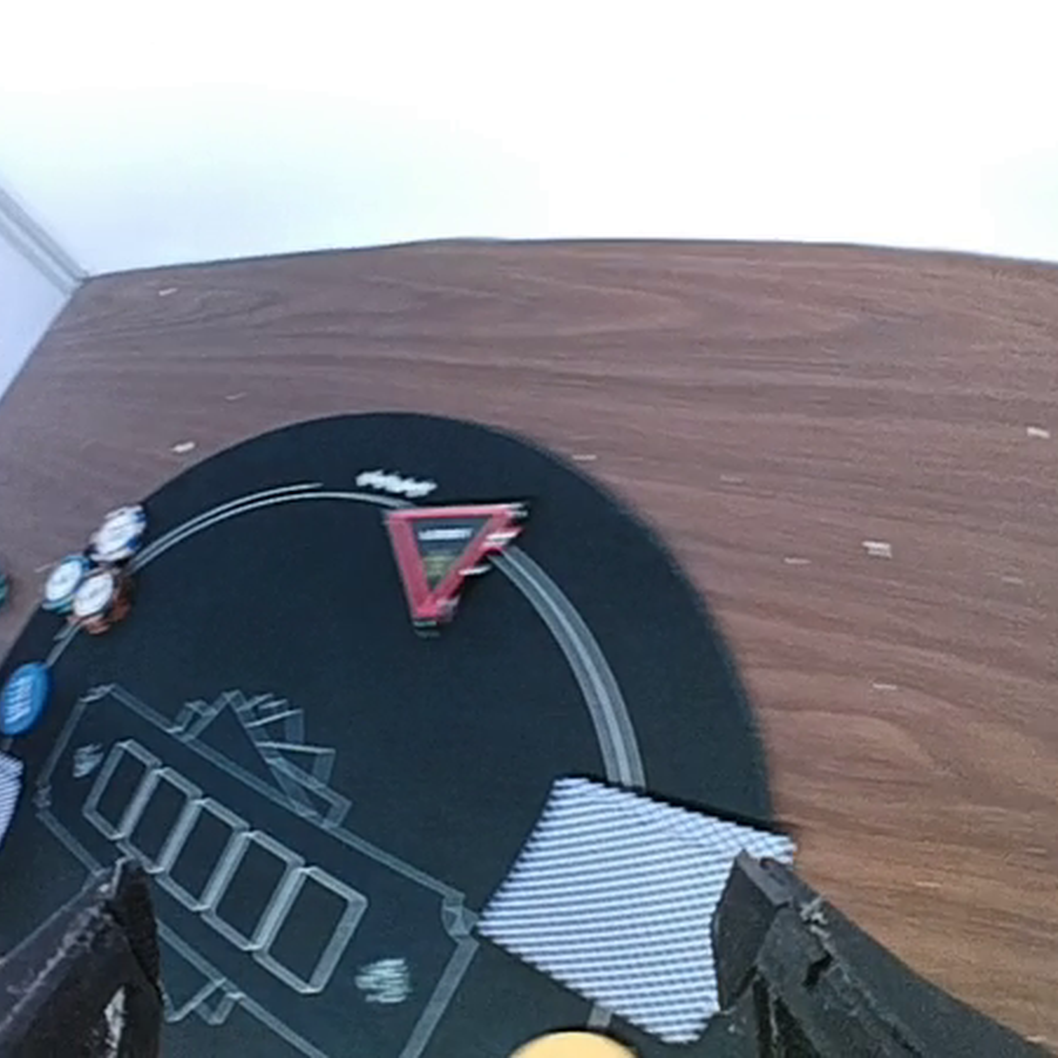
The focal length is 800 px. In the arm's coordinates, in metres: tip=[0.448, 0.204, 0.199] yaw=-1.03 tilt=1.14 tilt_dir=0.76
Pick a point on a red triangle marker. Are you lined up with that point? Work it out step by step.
Red triangle marker: at (442, 543)
Spot straight below the gripper: (686, 967)
Gap right in the image ≈ -0.078 m
Gap up in the image ≈ 0.185 m
Image right, in the arm's axes = (cos(yaw), sin(yaw)) = (cos(-1.03), sin(-1.03)) = (0.515, -0.857)
Image up, in the arm's axes = (-sin(yaw), cos(yaw)) = (0.857, 0.515)
Move = gap right × image right + gap up × image up = -0.078 × (0.515, -0.857) + 0.185 × (0.857, 0.515) = (0.118, 0.162) m
Target = tip + move = (0.448, 0.204) + (0.118, 0.162) = (0.566, 0.366) m
Distance to move = √(0.118² + 0.162²) = 0.200 m
Lined up (within 0.02 m)? 0.200 ≥ 0.02, so no
